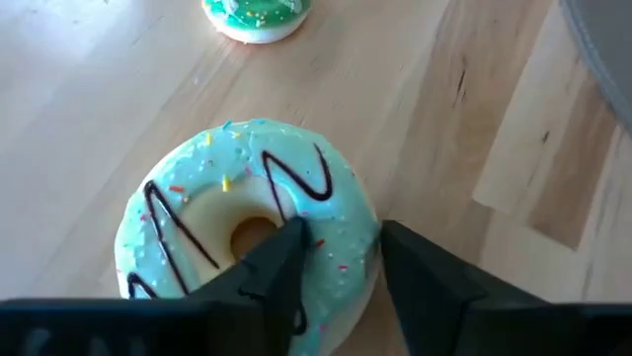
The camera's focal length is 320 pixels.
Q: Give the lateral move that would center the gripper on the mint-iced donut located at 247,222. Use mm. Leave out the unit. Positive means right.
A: -35
